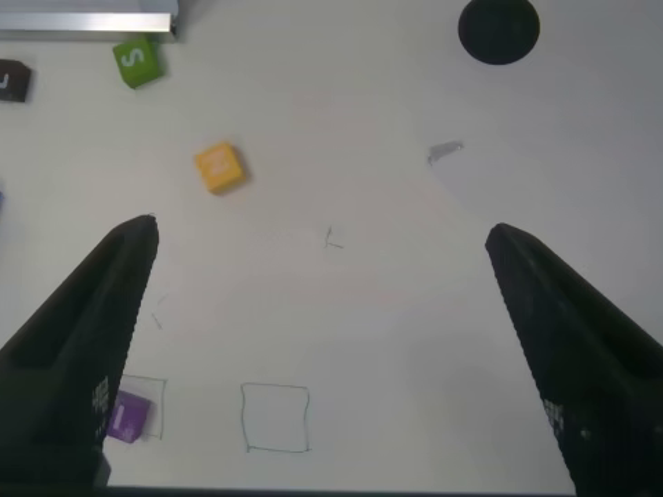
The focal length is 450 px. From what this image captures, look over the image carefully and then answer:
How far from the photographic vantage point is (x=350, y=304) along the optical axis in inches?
13.12

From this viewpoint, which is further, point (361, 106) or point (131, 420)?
point (361, 106)

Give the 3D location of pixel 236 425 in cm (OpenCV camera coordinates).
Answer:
(-7.0, 13.1, 32.4)

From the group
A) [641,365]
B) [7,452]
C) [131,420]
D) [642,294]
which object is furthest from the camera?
[642,294]

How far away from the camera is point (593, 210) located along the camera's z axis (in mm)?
340

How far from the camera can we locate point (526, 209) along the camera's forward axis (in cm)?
34.0

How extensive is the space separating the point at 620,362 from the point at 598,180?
0.992 feet

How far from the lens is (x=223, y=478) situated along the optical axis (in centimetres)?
32.0

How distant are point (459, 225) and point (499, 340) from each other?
8.7 cm

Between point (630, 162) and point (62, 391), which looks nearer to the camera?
point (62, 391)

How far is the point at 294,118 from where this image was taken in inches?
13.66

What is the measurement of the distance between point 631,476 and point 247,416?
28.6 centimetres

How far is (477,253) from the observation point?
1.107 feet

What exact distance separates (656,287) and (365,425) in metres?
0.226

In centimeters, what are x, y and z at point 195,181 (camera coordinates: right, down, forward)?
(-10.7, -5.2, 34.2)

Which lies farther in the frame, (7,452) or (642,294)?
(642,294)

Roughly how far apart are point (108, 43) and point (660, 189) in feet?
1.432

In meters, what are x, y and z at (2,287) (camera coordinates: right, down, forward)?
(-0.265, 0.032, 0.334)

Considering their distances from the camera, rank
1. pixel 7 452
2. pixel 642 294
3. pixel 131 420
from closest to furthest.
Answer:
pixel 7 452
pixel 131 420
pixel 642 294

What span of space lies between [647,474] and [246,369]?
0.935 ft

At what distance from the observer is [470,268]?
0.336 metres

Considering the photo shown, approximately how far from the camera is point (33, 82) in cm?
35.0

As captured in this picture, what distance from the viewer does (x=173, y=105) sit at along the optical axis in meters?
0.348
